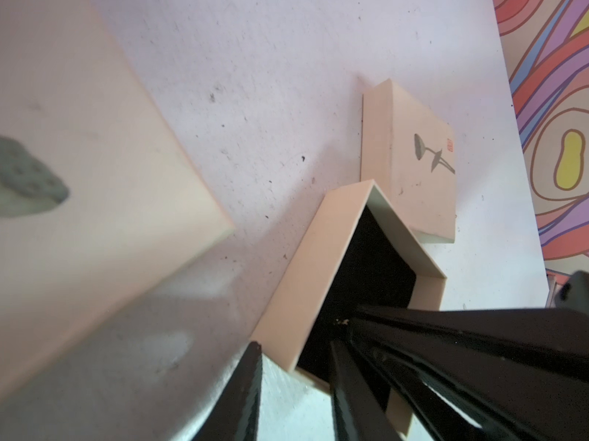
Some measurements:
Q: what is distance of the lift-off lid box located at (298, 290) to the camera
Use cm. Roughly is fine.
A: I'd say 11 cm.
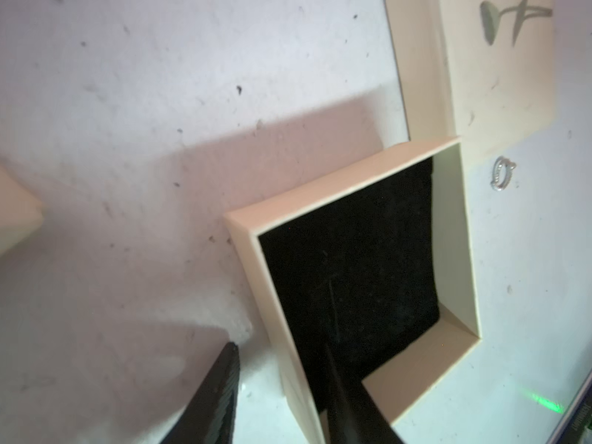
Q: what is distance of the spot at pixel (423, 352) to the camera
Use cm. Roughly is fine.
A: I'd say 12 cm.
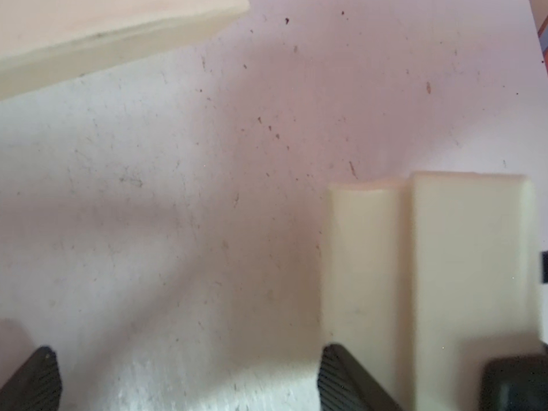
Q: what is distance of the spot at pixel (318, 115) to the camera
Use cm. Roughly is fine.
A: I'd say 19 cm.
